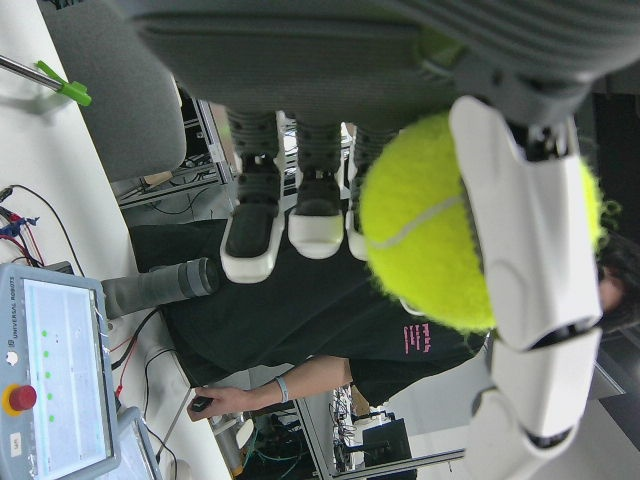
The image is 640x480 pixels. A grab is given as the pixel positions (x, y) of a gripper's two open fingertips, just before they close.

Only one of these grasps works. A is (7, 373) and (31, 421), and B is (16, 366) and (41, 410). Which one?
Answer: A

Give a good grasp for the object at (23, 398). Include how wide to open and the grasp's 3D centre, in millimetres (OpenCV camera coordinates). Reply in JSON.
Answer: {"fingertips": [[15, 378], [22, 419]], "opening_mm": 49, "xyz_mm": [-360, 192, 549]}

